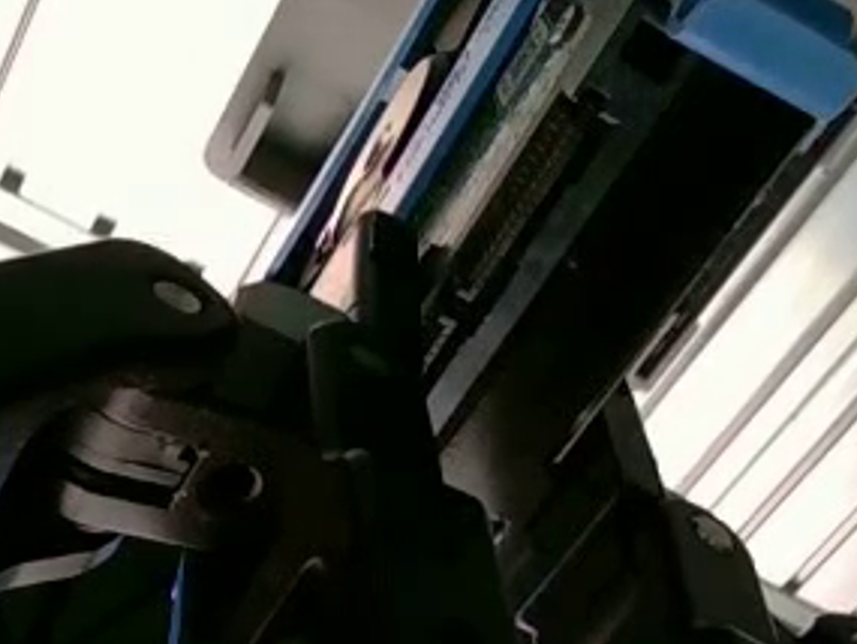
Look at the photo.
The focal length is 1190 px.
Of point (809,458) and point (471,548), point (809,458) is lower.
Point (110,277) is 0.354 m above the table.
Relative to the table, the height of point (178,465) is 0.361 m.
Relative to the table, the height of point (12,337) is 0.368 m.
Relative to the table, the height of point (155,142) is 0.000 m.
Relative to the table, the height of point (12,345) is 0.369 m.
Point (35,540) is 0.370 m above the table.
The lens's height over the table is 0.455 m.
